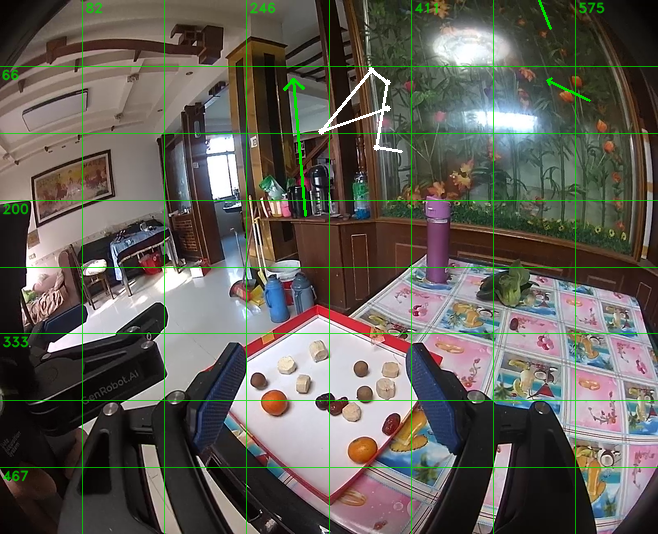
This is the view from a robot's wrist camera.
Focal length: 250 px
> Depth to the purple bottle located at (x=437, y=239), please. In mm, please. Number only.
589
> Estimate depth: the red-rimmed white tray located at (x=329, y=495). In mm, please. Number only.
189
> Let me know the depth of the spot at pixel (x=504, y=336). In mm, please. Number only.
385
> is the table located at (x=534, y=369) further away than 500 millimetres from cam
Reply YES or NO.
NO.
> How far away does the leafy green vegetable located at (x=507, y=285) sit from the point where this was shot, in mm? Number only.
444
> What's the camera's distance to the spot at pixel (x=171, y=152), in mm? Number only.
3671
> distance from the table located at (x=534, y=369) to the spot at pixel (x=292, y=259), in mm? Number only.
2198
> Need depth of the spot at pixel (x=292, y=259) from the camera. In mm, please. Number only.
2363
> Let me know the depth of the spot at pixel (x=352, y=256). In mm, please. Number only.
1686
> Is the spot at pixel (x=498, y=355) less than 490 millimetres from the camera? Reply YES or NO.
YES.
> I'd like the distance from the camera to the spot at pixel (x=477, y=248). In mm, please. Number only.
1224
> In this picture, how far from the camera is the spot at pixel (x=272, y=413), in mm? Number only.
283
